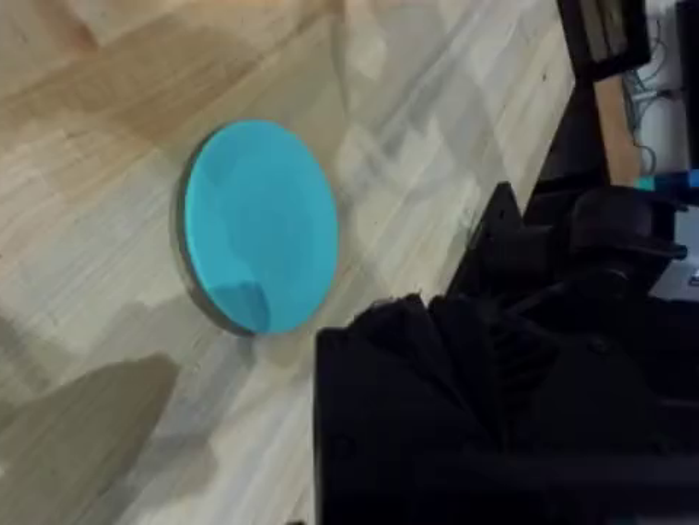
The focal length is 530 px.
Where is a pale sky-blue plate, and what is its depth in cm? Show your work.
Position in the image: (259, 209)
Opposite edges: (260, 121), (260, 331)
Apparent size = 331 - 121 = 210 px
Real size ~ 11.3 cm
Distance = focal length * real size / apparent size = 530 * 11.3 / 210 = 28.5 cm
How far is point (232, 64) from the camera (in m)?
0.28
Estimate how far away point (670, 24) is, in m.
1.85
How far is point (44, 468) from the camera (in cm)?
19.8
